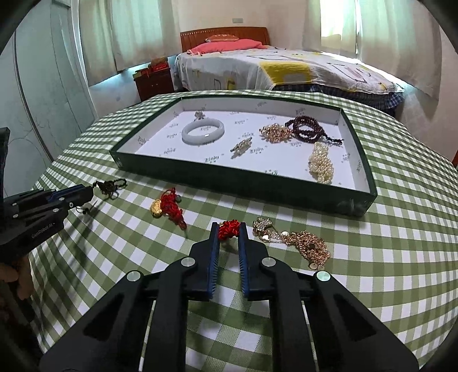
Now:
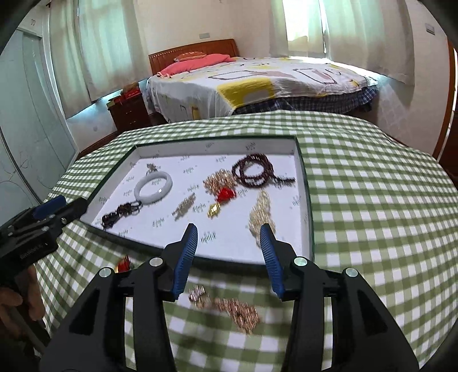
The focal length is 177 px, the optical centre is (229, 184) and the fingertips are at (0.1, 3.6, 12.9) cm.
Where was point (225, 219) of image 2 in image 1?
[285, 161]
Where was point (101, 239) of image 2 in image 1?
[136, 176]
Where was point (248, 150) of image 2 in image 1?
[297, 114]
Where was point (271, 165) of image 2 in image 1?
[321, 127]
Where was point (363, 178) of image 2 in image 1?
[396, 156]
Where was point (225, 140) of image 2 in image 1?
[277, 101]
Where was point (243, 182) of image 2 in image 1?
[297, 136]
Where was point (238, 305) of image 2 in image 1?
[309, 237]
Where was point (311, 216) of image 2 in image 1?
[367, 163]
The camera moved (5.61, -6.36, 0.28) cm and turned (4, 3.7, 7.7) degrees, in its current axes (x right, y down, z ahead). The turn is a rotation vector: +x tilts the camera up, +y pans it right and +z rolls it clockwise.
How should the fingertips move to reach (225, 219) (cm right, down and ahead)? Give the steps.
Match in image 1: (285, 161)
Lens distortion: small
Corrected for the turn = (285, 161) rotated by (-4, -3.7, -7.7) degrees = (270, 167)
Shift in y = 167 - 219 = -52 px
Pixels from centre = 167 - 184 = -17 px
Depth = (focal length × move down - pixels from centre × move ahead) / shift = (177 × (-6.36) - (-17) × 0.28) / (-52) = (-1125.72 - (-4.76)) / (-52) = -1120.96 / (-52) = 21.6 cm
Right of the camera = (x - centre x) × depth / focal length = (225 - 229) × 21.6 / 177 = -0.5 cm
Down from the camera = (y - centre y) × depth / focal length = (219 - 184) × 21.6 / 177 = 4.3 cm
From the fingertips = (right, down, depth) - fingertips = (-0.5, 4.3, 21.6) - (0.1, 3.6, 12.9) = (-0.6, 0.7, 8.7) cm
Between the fingers? no
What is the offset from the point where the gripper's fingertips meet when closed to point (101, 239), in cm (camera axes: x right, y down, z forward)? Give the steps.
Match in image 1: (136, 176)
Lens distortion: too large to triangulate
Depth by eye ≈ 21.0 cm
Right of the camera ≈ -19.7 cm
Down from the camera ≈ 8.5 cm
From the fingertips = (right, down, depth) - fingertips = (-19.7, 8.5, 21.0) - (0.1, 3.6, 12.9) = (-19.8, 4.9, 8.1) cm
Between the fingers? no
